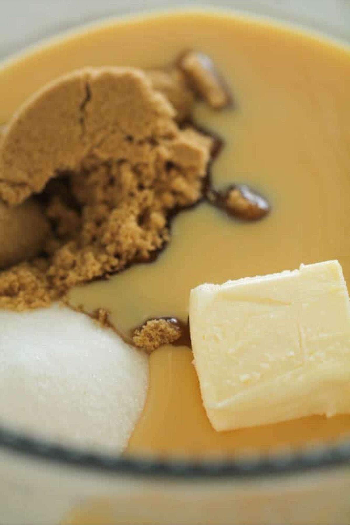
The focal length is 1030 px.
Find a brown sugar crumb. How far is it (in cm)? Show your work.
Position in the image: (205, 79)
Edges: (185, 53), (226, 106)
Apparent span = √((226 - 185)² + (106 - 53)²) = 67 px
Physical span ≈ 2.0 cm
Distance from the camera = focal length · physical span / apparent span = 1030 · 2.0 / 67 = 30.7 cm
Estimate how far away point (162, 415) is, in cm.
26.0
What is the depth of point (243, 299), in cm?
26.0
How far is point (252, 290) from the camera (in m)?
0.260
